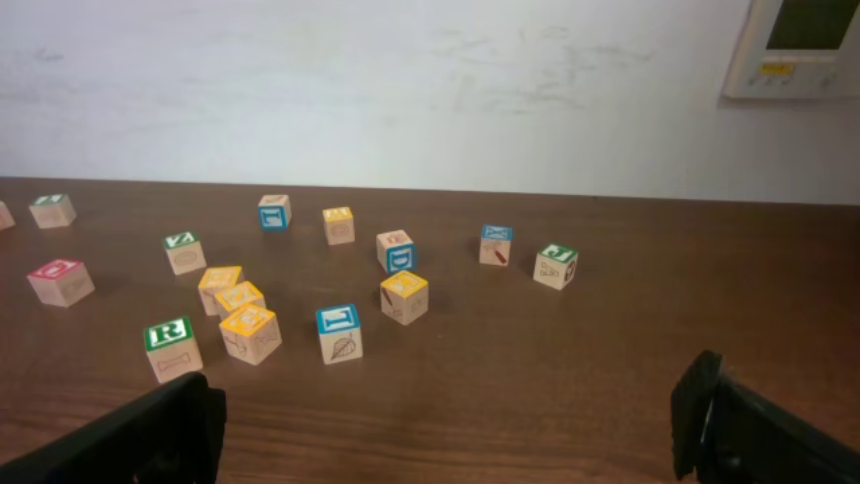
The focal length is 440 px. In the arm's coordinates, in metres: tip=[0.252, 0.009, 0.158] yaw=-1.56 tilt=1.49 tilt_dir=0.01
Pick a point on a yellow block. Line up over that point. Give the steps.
Yellow block: at (405, 283)
Spot straight below the gripper: below the image
Error right in the image ≈ -0.021 m
Error up in the image ≈ 0.243 m
Image right, in the arm's axes = (cos(yaw), sin(yaw)) = (cos(-1.56), sin(-1.56)) = (0.011, -1.000)
Image up, in the arm's axes = (-sin(yaw), cos(yaw)) = (1.000, 0.011)
Move = error right · image right + error up · image up = -0.021 · (0.011, -1.000) + 0.243 · (1.000, 0.011) = (0.243, 0.024) m
Target = tip + move = (0.252, 0.009) + (0.243, 0.024) = (0.495, 0.033) m
Distance to move = √(0.243² + 0.024²) = 0.244 m
Lined up already (within 0.02 m)? 0.244 ≥ 0.02, so no
